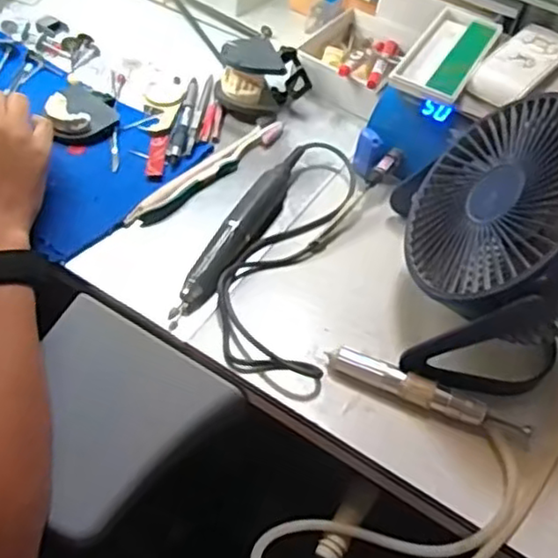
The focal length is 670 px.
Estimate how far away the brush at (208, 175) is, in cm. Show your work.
Opposite edges: (126, 226), (280, 122)
Physical size across the line of sight ≈ 17.1 cm
Size in the image = √((280 - 126)² + (226 - 122)²) = 186 px
Depth = focal length · physical size / size in the image = 670 · 17.1 / 186 = 61.6 cm
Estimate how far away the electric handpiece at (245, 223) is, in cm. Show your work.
Opposite edges: (304, 151), (169, 316)
Physical size across the line of sight ≈ 18.0 cm
Size in the image = √((304 - 169)² + (316 - 151)²) = 213 px
Depth = focal length · physical size / size in the image = 670 · 18.0 / 213 = 56.6 cm
